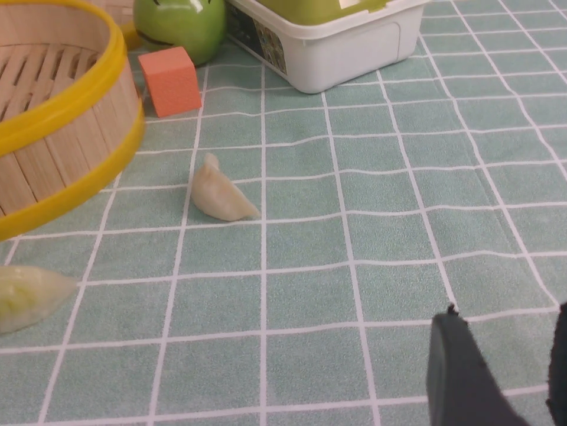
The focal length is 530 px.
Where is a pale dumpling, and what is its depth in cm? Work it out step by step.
Pixel: (12, 294)
Endpoints: (14, 265), (23, 327)
Apparent size = √((23 - 14)² + (327 - 265)²) = 63 px
True size ≈ 3.1 cm
Distance = focal length · true size / apparent size = 530 · 3.1 / 63 = 26.1 cm
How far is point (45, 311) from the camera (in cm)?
26.9
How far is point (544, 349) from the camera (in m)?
0.24
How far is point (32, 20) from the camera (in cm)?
43.1
